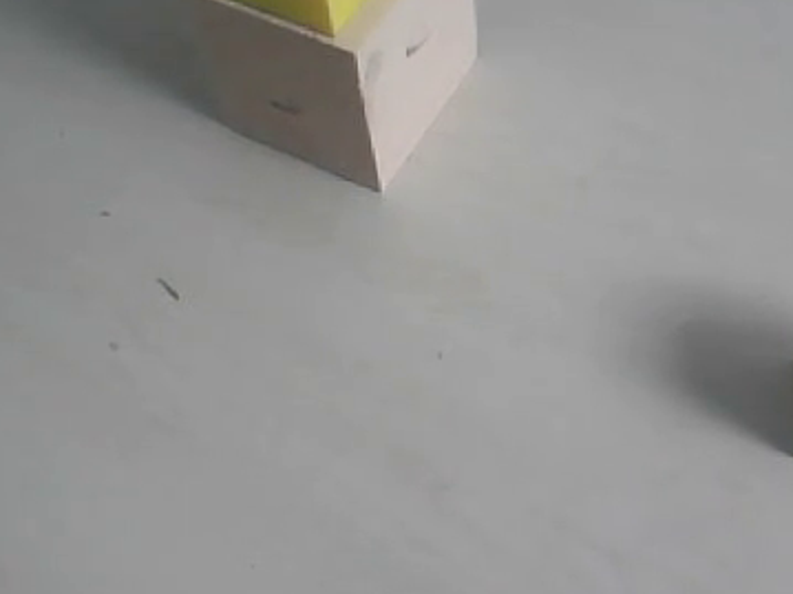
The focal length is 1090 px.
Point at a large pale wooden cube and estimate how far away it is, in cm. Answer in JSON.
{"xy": [345, 100], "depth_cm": 40.8}
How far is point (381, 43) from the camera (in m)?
0.392
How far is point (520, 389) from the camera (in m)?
0.399
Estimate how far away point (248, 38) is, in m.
0.411
